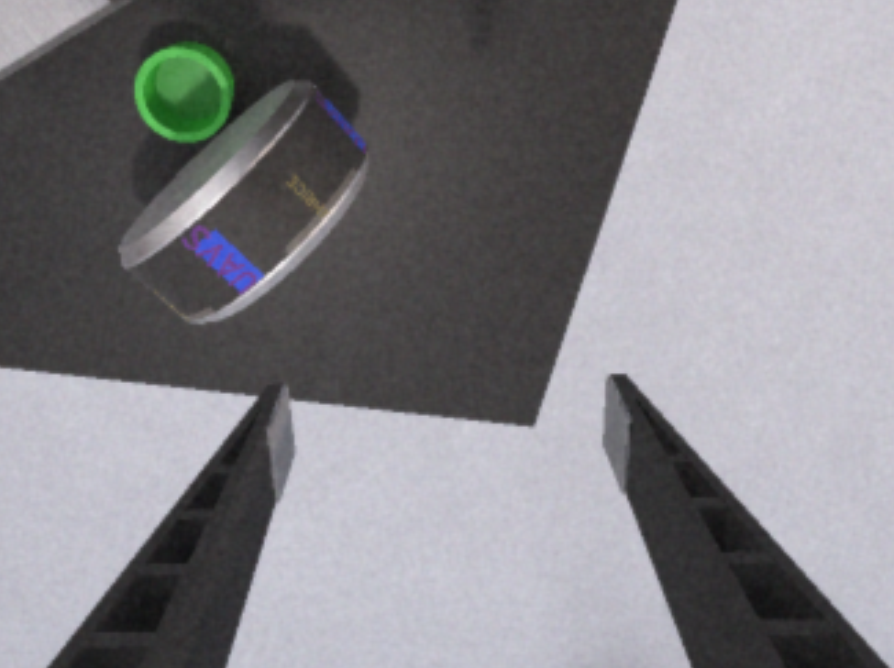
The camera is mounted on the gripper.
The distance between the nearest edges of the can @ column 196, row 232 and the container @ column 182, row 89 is 0.3 cm.
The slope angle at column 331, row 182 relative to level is 45 deg.
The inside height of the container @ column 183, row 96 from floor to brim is 2.3 cm.
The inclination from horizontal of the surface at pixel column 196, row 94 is 0 deg.
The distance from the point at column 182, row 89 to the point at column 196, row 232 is 8.7 cm.
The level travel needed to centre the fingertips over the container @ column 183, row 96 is 7.0 cm.
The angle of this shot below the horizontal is 60 deg.
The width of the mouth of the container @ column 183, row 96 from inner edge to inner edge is 2.5 cm.
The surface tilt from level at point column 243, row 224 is 7 deg.
